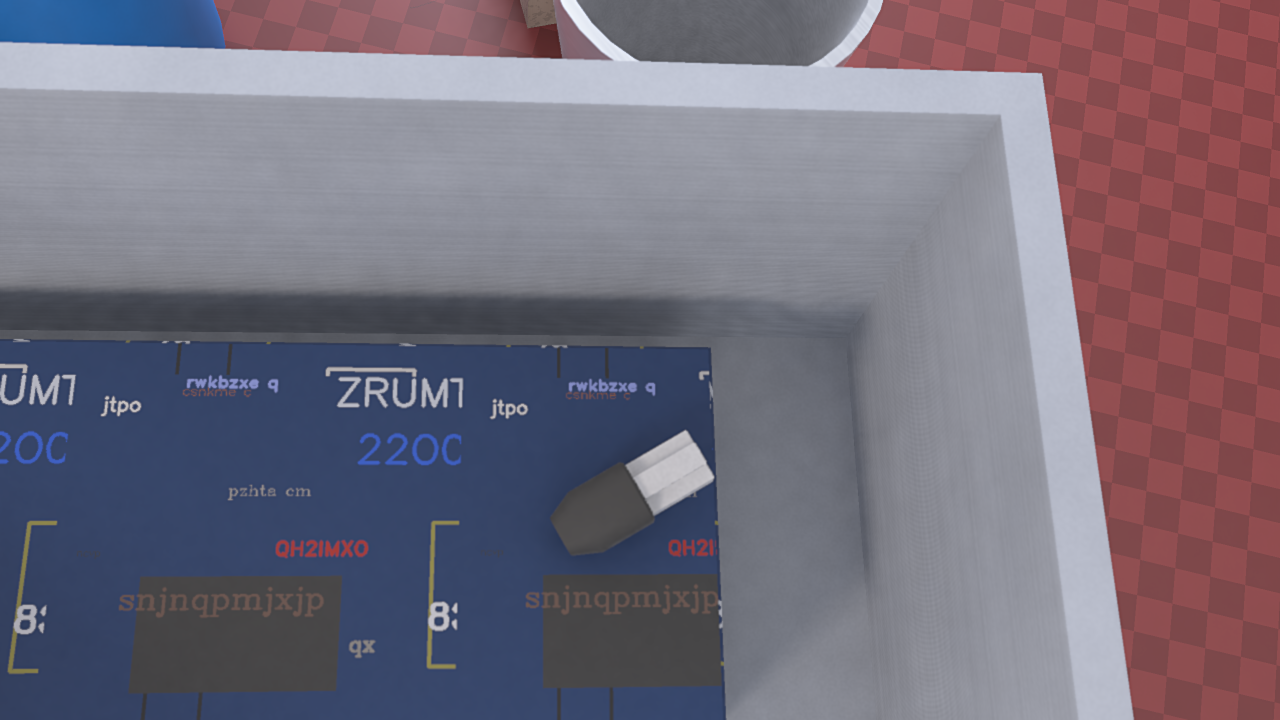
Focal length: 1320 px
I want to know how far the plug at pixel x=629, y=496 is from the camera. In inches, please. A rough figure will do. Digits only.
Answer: 11
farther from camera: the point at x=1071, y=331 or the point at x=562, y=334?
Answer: point at x=562, y=334
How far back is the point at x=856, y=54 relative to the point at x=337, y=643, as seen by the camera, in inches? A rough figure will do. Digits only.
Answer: 4
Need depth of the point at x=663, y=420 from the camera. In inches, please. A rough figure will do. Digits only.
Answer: 12
